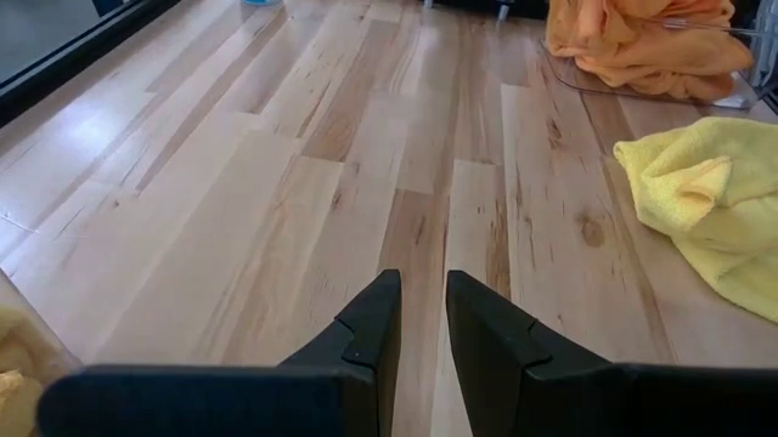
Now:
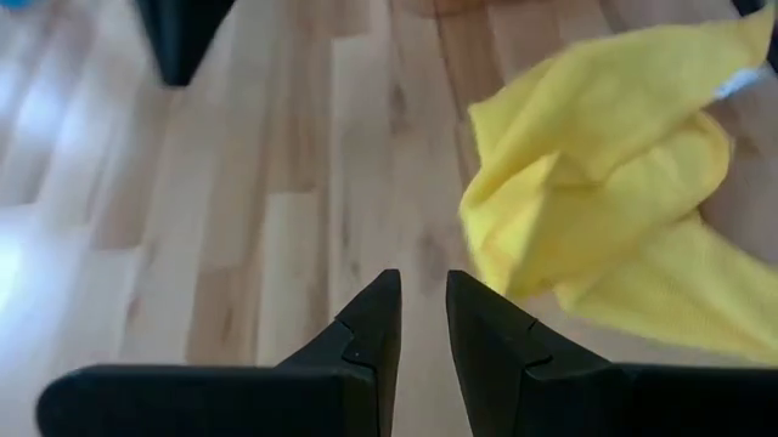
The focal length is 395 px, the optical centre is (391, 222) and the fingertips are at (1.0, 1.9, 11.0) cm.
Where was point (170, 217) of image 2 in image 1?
[371, 151]
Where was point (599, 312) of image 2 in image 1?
[735, 289]
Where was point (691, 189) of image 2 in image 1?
out of view
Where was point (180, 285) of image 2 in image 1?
[379, 196]
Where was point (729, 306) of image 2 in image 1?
out of view
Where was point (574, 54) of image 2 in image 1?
[711, 117]
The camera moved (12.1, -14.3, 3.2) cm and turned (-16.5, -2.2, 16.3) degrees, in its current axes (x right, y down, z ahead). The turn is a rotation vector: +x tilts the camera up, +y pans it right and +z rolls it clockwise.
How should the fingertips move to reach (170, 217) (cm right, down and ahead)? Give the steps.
Match in image 1: (371, 151)
Lens distortion: small
Without the rotation = (371, 151) rotated by (16.5, 2.2, -16.3) degrees = (347, 33)
Shift in y = 33 - 217 = -184 px
Pixels from centre = 33 - 222 = -189 px
Depth = (focal length * move down - pixels from centre * move ahead) / shift = (395 * (-14.3) - (-189) * 3.2) / (-184) = (-5648.5 - (-604.8)) / (-184) = -5043.7 / (-184) = 27.4 cm
Right of the camera ≈ -15.5 cm
Down from the camera ≈ -0.3 cm
Offset = (right, down, depth) - fingertips = (-15.5, -0.3, 27.4) - (1.0, 1.9, 11.0) = (-16.5, -2.2, 16.4) cm
If I closed now, would that point be between the fingertips? no
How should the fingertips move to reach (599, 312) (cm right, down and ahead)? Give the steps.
Match in image 1: (735, 289)
Lens distortion: small
Without the rotation = (735, 289) rotated by (16.5, 2.2, -16.3) degrees = (762, 68)
Shift in y = 68 - 312 = -244 px
Pixels from centre = 68 - 222 = -154 px
Depth = (focal length * move down - pixels from centre * move ahead) / shift = (395 * (-14.3) - (-154) * 3.2) / (-244) = (-5648.5 - (-492.8)) / (-244) = -5155.7 / (-244) = 21.1 cm
Right of the camera = (x - centre x) * depth / focal length = (599 - 391) * 21.1 / 395 = 11.1 cm
Down from the camera = (y - centre y) * depth / focal length = (312 - 222) * 21.1 / 395 = 4.8 cm
Offset = (right, down, depth) - fingertips = (11.1, 4.8, 21.1) - (1.0, 1.9, 11.0) = (10.1, 2.9, 10.1) cm
If I closed now, would that point be between the fingertips? no
